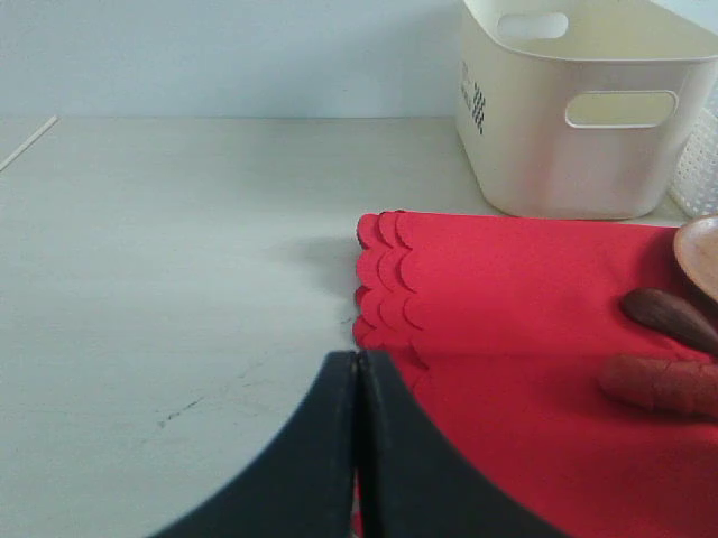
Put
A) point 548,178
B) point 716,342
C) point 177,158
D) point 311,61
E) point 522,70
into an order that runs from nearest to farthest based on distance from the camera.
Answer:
point 716,342 < point 522,70 < point 548,178 < point 177,158 < point 311,61

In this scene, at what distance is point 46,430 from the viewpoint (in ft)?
1.021

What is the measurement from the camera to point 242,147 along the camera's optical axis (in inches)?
23.72

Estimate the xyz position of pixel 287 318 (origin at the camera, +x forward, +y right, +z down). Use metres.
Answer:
(0.384, -0.048, 0.052)

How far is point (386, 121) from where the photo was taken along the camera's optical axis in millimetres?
660

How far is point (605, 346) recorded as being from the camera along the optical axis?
355 mm

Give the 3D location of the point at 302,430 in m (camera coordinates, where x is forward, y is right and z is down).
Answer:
(0.083, -0.008, 0.028)

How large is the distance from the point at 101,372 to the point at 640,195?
0.429 meters

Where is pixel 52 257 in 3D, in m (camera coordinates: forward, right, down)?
(0.442, -0.242, 0.010)

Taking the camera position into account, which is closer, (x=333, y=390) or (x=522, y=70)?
(x=333, y=390)

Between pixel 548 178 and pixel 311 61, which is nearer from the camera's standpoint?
pixel 548 178

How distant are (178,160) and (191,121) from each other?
10.0 cm

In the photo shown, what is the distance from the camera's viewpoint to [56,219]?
0.487 metres

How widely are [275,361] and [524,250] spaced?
20.8cm

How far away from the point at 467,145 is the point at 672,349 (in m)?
0.283

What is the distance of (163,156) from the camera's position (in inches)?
23.04

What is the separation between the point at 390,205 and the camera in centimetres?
50.5

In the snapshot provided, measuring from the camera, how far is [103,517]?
0.271 metres

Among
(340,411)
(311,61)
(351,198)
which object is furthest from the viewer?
(311,61)

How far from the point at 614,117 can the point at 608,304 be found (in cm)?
21.6

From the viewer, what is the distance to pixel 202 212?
1.625 ft

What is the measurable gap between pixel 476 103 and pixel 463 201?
0.291 feet

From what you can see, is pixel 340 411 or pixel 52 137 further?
pixel 52 137
